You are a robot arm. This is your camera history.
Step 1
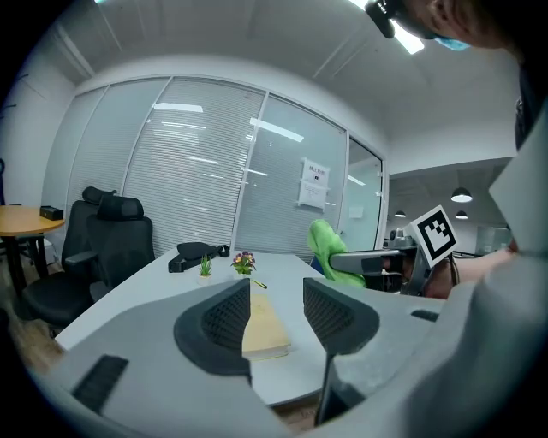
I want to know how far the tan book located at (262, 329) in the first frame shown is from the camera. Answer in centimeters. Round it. 27
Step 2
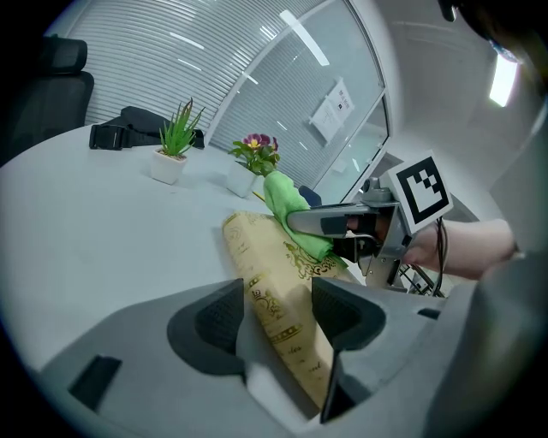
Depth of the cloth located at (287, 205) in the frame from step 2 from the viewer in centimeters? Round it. 17
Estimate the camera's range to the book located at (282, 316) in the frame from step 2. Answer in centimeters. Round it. 8
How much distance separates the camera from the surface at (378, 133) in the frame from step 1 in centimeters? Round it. 168
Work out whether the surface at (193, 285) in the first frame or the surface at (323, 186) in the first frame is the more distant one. surface at (323, 186) in the first frame
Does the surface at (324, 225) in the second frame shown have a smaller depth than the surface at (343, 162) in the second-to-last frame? yes
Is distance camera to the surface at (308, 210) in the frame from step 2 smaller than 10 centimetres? no
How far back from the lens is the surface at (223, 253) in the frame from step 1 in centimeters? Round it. 84
